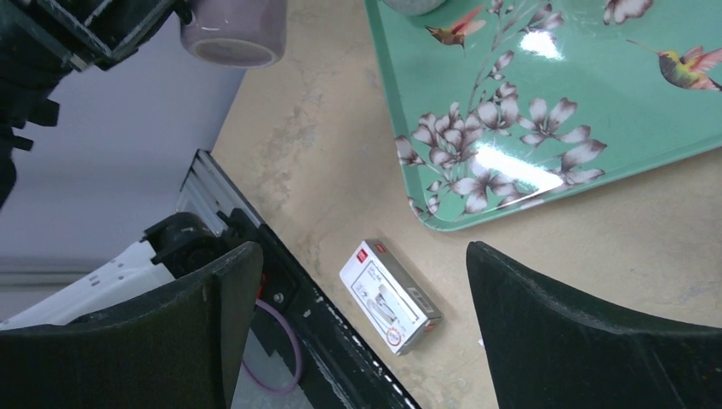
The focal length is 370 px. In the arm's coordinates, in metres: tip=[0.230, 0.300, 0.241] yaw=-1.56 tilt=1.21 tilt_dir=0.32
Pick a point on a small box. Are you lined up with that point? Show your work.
Small box: at (404, 315)
Where the gripper would land, going straight down: (531, 268)
Error right in the image: about -0.110 m
Error up in the image: about -0.043 m
Image right, in the arm's axes = (cos(yaw), sin(yaw)) = (cos(-1.56), sin(-1.56)) = (0.011, -1.000)
Image up, in the arm's axes = (-sin(yaw), cos(yaw)) = (1.000, 0.011)
Move = error right * image right + error up * image up = -0.110 * (0.011, -1.000) + (-0.043) * (1.000, 0.011) = (-0.044, 0.110) m
Target = tip + move = (0.230, 0.300) + (-0.044, 0.110) = (0.186, 0.410) m
Length of the move = sqrt((-0.044)^2 + 0.110^2) = 0.118 m
Lined up (within 0.02 m)? 0.118 >= 0.02, so no
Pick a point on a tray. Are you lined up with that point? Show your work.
Tray: at (542, 111)
Where the gripper would land, going straight down: (531, 268)
Error right in the image: about 0.024 m
Error up in the image: about 0.138 m
Image right, in the arm's axes = (cos(yaw), sin(yaw)) = (cos(-1.56), sin(-1.56)) = (0.011, -1.000)
Image up, in the arm's axes = (-sin(yaw), cos(yaw)) = (1.000, 0.011)
Move = error right * image right + error up * image up = 0.024 * (0.011, -1.000) + 0.138 * (1.000, 0.011) = (0.138, -0.022) m
Target = tip + move = (0.230, 0.300) + (0.138, -0.022) = (0.368, 0.278) m
Length of the move = sqrt(0.138^2 + (-0.022)^2) = 0.140 m
Lined up (within 0.02 m)? 0.140 >= 0.02, so no
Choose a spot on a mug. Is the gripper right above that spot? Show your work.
Mug: at (234, 33)
Where the gripper would land, going straight down: (531, 268)
Error right in the image: about -0.132 m
Error up in the image: about 0.167 m
Image right, in the arm's axes = (cos(yaw), sin(yaw)) = (cos(-1.56), sin(-1.56)) = (0.011, -1.000)
Image up, in the arm's axes = (-sin(yaw), cos(yaw)) = (1.000, 0.011)
Move = error right * image right + error up * image up = -0.132 * (0.011, -1.000) + 0.167 * (1.000, 0.011) = (0.166, 0.134) m
Target = tip + move = (0.230, 0.300) + (0.166, 0.134) = (0.396, 0.434) m
Length of the move = sqrt(0.166^2 + 0.134^2) = 0.213 m
Lined up (within 0.02 m)? 0.213 >= 0.02, so no
